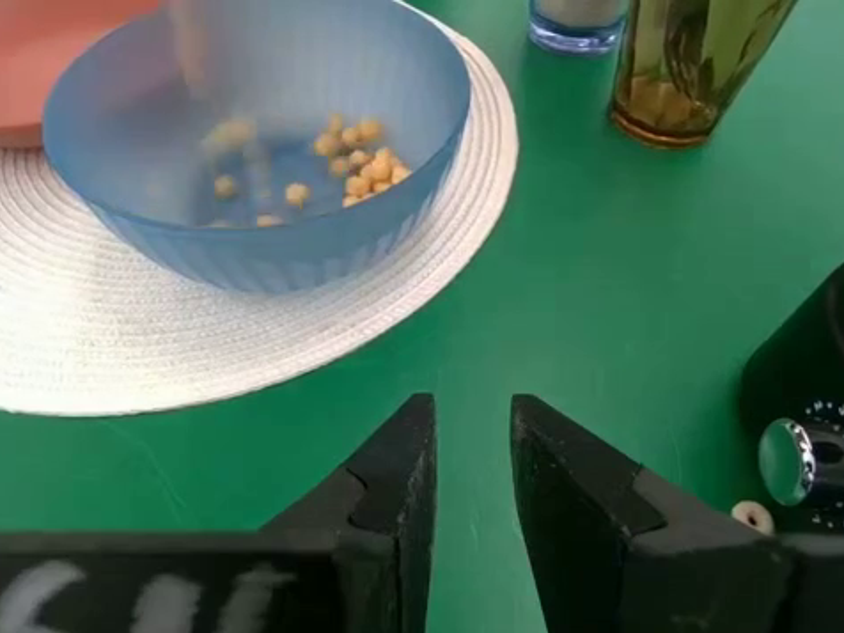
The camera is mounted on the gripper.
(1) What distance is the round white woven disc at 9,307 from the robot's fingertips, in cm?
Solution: 24.3 cm
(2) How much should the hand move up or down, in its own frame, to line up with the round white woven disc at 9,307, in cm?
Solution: 2.8 cm down
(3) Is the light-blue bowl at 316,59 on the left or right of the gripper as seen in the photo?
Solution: left
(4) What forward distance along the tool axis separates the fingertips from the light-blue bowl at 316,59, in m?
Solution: 0.235 m
